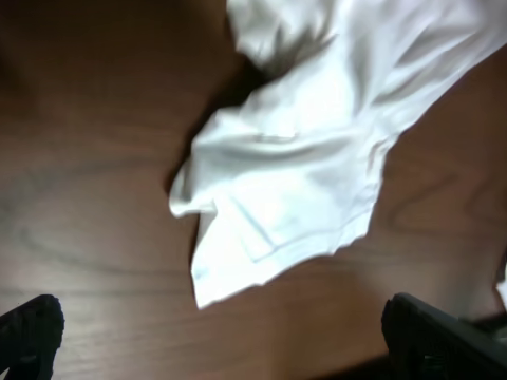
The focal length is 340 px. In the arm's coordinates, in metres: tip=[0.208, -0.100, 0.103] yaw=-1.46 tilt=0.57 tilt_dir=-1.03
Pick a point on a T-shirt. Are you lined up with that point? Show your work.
T-shirt: pixel (295, 181)
Going straight down, the gripper lands at: (119, 209)
Error right in the image: about 0.123 m
Error up in the image: about 0.006 m
Image right, in the arm's axes = (cos(yaw), sin(yaw)) = (cos(-1.46), sin(-1.46)) = (0.111, -0.994)
Image up, in the arm's axes = (-sin(yaw), cos(yaw)) = (0.994, 0.111)
Move = error right * image right + error up * image up = 0.123 * (0.111, -0.994) + 0.006 * (0.994, 0.111) = (0.020, -0.122) m
Target = tip + move = (0.208, -0.100) + (0.020, -0.122) = (0.228, -0.222) m
Distance to move = sqrt(0.020^2 + (-0.122)^2) = 0.124 m
Lined up (within 0.02 m)? 0.124 >= 0.02, so no
